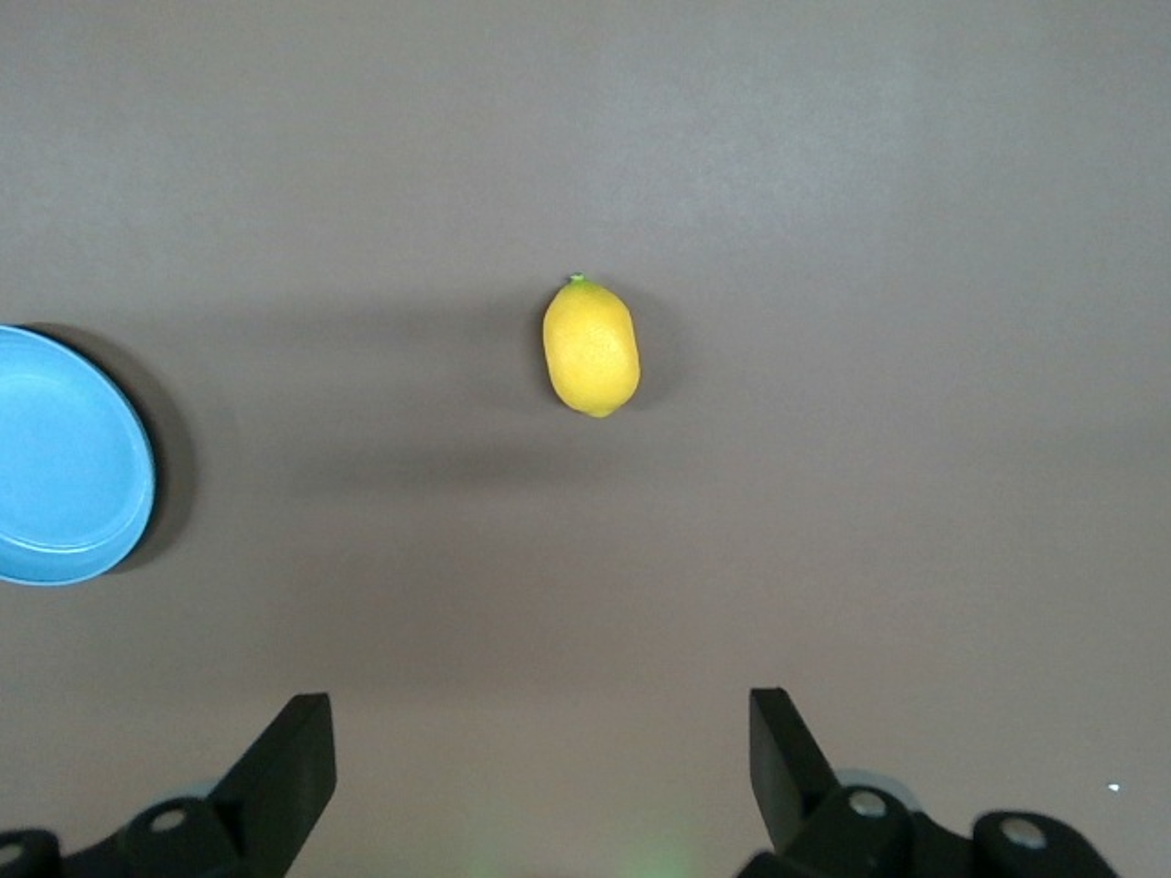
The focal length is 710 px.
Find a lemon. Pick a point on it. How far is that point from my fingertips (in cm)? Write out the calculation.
Where the fingertips would meet: pixel (543, 699), depth ≈ 16.4 cm
Lemon: pixel (591, 352), depth ≈ 44.5 cm
Ahead = object depth - fingertip depth = 44.5 - 16.4 = 28.1 cm
Right of the fingertips ≈ 1.2 cm
Down from the fingertips ≈ -11.6 cm
Straight-line distance = sqrt(ahead^2 + right^2 + down^2) = sqrt(28.1^2 + 1.2^2 + (-11.6)^2) = 30.4 cm
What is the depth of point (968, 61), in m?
0.431
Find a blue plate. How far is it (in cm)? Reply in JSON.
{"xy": [75, 447], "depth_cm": 52.0}
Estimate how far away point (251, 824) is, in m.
0.114
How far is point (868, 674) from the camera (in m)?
0.559
